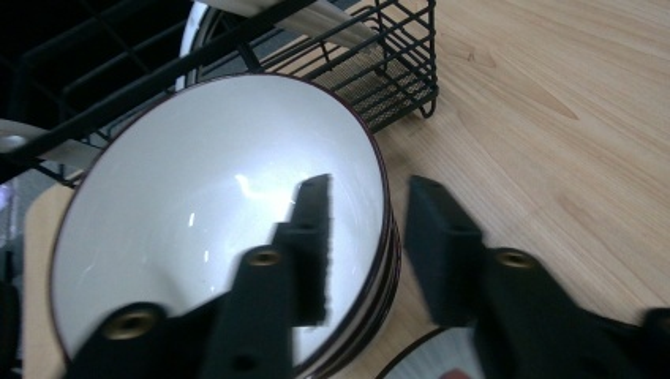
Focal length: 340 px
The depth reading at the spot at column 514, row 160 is 22.3 cm.
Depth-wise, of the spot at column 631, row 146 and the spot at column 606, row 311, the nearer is the spot at column 606, row 311.
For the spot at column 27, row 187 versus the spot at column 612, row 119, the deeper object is the spot at column 27, row 187.
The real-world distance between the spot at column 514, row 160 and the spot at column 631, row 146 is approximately 6.7 cm.
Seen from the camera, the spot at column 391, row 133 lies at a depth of 25.8 cm.
